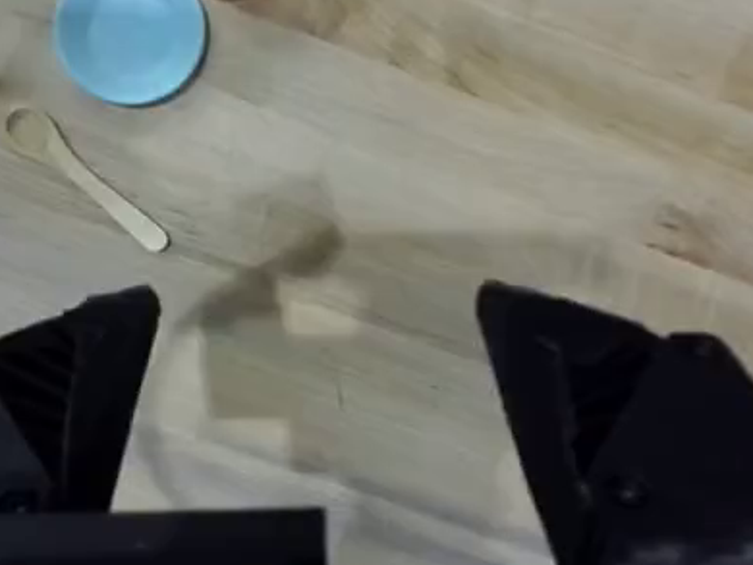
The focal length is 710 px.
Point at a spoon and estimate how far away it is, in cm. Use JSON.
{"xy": [35, 135], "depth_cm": 38.1}
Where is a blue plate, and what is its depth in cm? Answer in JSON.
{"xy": [130, 14], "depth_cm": 38.1}
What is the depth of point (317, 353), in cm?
38.7
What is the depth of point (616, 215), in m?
0.394
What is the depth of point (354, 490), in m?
0.387
